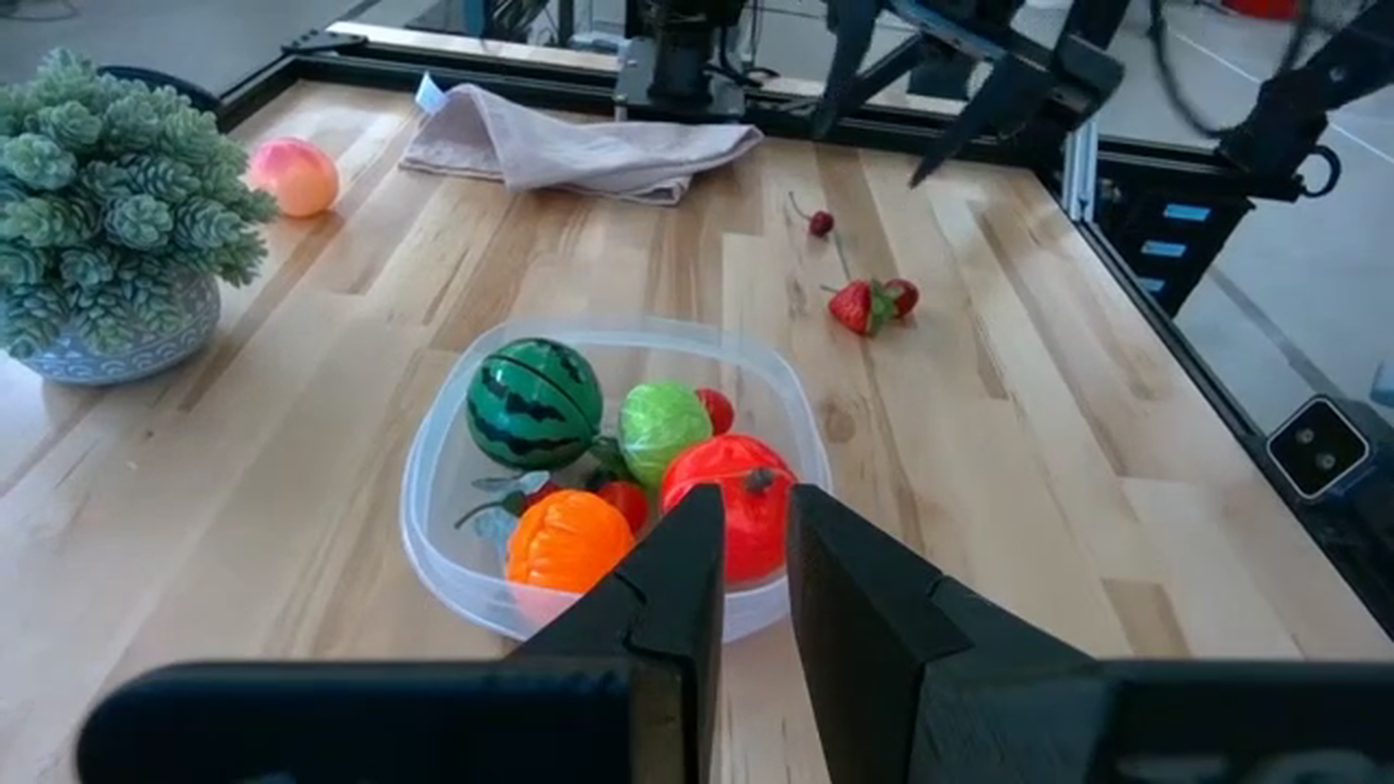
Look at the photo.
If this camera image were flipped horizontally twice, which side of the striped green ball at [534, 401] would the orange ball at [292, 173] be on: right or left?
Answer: left
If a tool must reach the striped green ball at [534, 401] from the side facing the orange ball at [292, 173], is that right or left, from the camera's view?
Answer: left
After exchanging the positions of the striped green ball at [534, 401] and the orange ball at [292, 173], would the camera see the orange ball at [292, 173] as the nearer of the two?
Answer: yes
